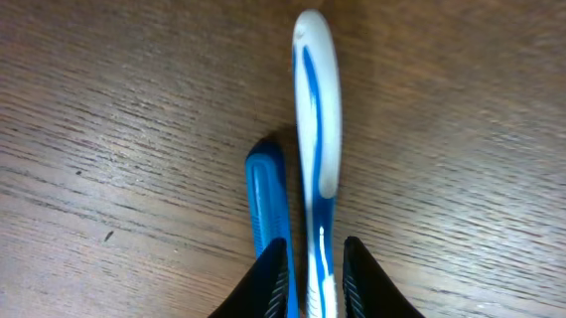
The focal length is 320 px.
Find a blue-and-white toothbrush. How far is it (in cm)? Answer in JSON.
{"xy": [316, 79], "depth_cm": 7.9}
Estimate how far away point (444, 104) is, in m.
0.088
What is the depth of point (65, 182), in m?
0.113
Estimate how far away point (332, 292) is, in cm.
11.1
